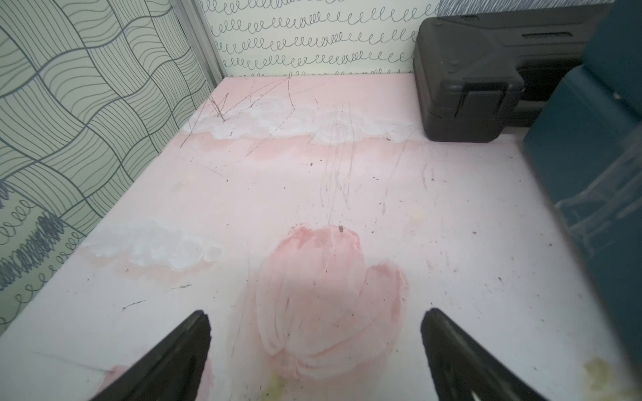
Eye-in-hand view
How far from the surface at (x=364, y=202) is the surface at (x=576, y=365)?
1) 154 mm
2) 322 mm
1

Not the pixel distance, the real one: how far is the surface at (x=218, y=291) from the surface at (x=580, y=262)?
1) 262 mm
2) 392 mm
1

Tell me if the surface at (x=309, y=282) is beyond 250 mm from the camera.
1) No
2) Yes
1

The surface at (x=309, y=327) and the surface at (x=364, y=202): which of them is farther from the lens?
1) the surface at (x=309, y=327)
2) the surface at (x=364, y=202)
2

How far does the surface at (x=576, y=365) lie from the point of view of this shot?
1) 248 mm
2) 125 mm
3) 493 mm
2

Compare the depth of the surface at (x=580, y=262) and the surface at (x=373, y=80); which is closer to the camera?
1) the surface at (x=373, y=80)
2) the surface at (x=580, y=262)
2

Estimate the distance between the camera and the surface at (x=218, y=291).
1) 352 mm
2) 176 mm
2

